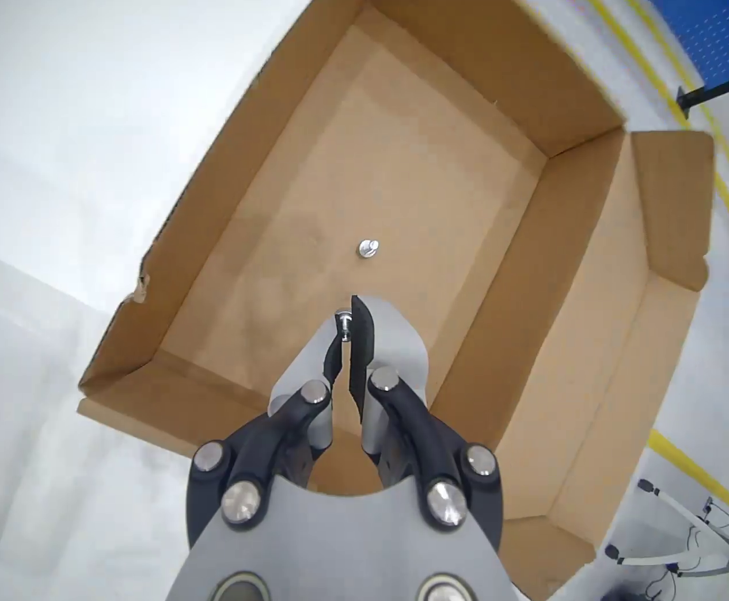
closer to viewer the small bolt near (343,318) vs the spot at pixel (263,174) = small bolt near (343,318)
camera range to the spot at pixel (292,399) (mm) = 81
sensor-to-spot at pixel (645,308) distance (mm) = 301
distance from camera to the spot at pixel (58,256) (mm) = 151
